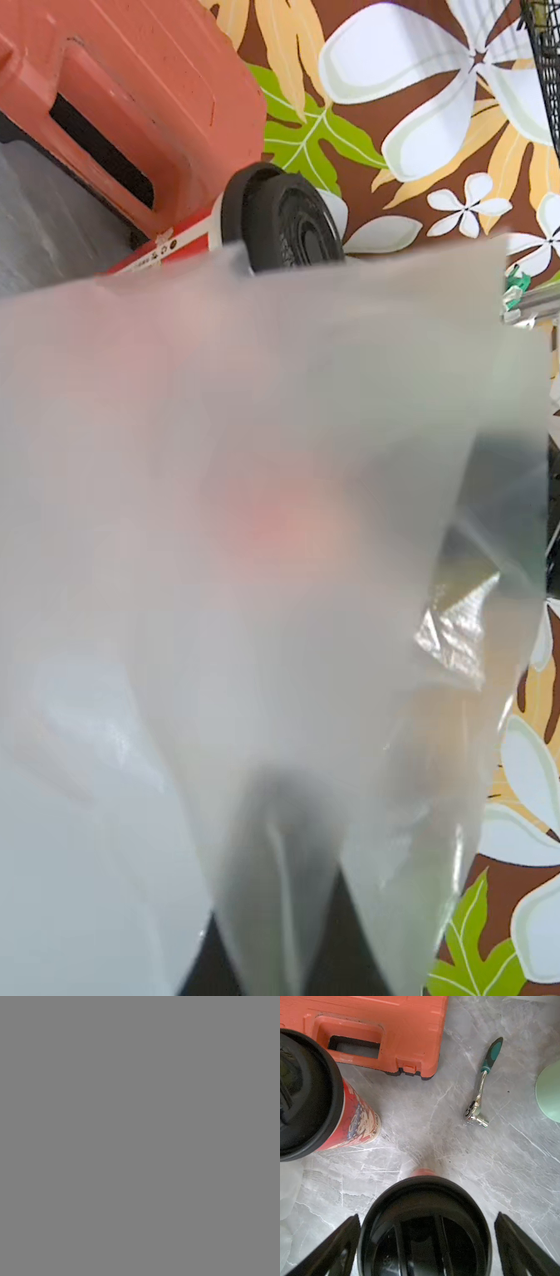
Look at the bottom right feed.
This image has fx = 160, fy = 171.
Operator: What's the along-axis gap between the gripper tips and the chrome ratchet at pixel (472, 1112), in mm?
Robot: 185
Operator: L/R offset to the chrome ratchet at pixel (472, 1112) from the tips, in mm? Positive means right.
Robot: 78
